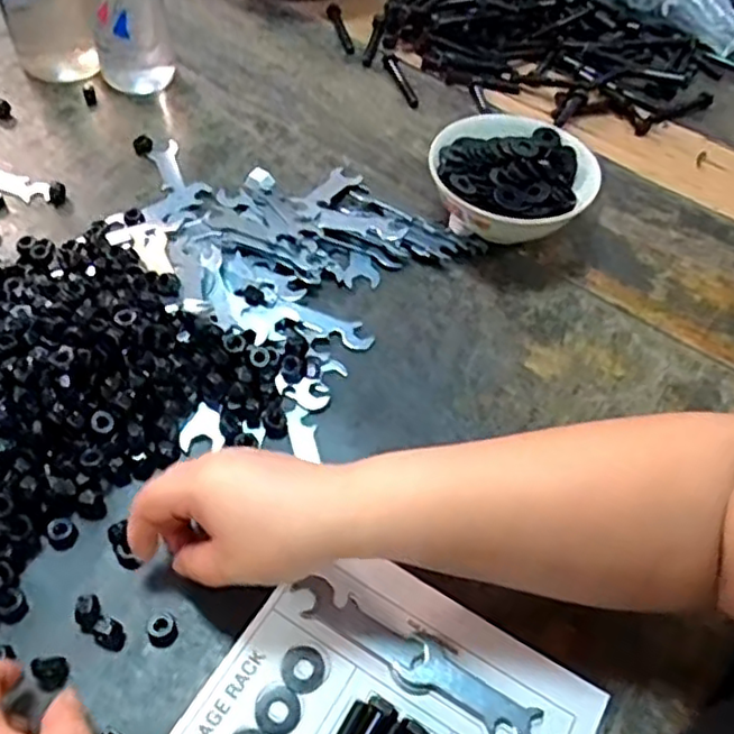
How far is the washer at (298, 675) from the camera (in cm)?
40.3
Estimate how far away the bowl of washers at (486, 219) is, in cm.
62.1
